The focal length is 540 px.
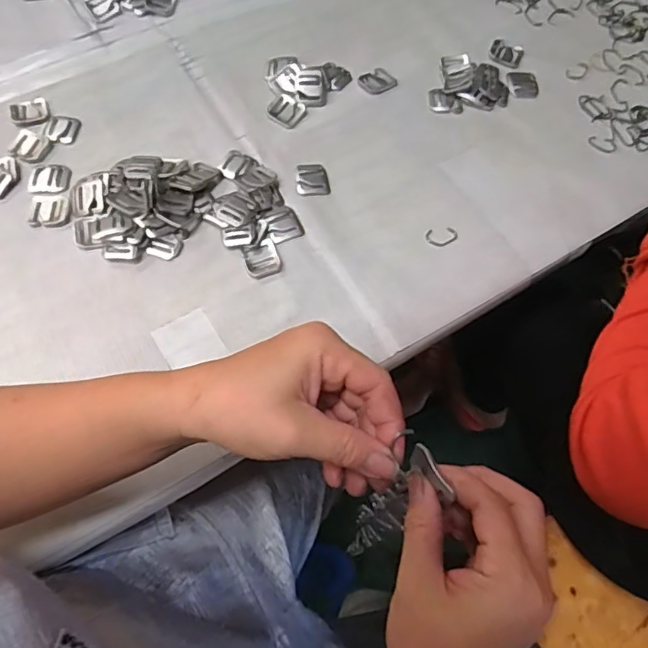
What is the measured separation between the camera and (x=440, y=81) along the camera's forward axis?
0.563 metres

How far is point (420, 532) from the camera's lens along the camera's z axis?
27.0 cm

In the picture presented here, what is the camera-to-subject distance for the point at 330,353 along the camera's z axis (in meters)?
0.270

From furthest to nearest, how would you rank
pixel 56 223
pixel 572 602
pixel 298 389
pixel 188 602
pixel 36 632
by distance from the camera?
pixel 572 602 → pixel 56 223 → pixel 188 602 → pixel 298 389 → pixel 36 632

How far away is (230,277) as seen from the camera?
46.3cm

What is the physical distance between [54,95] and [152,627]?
49.3 cm

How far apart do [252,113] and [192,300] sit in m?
0.214

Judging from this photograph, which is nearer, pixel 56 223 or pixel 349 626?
pixel 56 223

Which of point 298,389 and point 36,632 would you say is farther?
point 298,389

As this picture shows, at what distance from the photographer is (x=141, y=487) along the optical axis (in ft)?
1.280

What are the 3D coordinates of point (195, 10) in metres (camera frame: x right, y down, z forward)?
(-0.146, -0.356, 0.602)

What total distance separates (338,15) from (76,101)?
0.302 m

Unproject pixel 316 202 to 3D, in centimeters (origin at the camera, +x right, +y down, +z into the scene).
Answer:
(-0.7, -11.3, 49.9)

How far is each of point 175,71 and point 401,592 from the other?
53.5 centimetres

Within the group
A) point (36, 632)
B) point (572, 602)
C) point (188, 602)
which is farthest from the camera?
point (572, 602)

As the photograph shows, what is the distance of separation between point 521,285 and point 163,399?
1.117 ft

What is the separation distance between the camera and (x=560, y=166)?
53.2 centimetres

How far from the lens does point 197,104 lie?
1.795 feet

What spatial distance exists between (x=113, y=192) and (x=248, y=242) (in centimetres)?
13.0

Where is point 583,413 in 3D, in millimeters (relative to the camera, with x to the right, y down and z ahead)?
(168, 58, 351)

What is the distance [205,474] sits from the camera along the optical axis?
1.335ft

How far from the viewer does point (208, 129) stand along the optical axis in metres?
0.527

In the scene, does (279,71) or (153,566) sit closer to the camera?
(153,566)
